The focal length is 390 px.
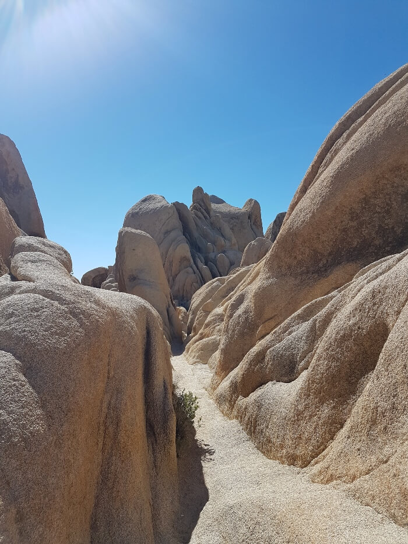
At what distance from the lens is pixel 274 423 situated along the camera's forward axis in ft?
17.3

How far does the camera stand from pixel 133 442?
4012 mm

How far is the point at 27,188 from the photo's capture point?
1348 cm

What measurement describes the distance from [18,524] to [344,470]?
2761 mm

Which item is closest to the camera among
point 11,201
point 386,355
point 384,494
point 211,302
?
point 384,494

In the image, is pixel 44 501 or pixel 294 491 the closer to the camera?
pixel 44 501

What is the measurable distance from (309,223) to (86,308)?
16.5 feet

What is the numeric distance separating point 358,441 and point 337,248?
163 inches

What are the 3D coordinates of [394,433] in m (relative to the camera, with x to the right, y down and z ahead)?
(1.59, 1.35, 3.28)

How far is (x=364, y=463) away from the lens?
11.3ft

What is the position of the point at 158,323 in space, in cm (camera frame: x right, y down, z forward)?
(-68, 79, 594)

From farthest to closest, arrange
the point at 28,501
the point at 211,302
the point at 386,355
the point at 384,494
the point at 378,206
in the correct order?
the point at 211,302 → the point at 378,206 → the point at 386,355 → the point at 384,494 → the point at 28,501

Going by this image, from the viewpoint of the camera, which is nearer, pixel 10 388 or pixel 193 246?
pixel 10 388

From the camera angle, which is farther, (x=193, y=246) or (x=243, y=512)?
(x=193, y=246)

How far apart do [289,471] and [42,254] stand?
14.0 feet

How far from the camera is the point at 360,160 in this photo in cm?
684

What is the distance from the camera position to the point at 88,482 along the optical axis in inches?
132

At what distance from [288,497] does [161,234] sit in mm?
26585

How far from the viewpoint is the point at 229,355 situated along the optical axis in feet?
27.4

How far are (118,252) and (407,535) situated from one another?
56.0 feet

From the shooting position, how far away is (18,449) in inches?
106

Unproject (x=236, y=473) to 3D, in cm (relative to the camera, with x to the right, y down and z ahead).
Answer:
(42, 259, 504)

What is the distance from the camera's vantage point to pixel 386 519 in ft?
9.80
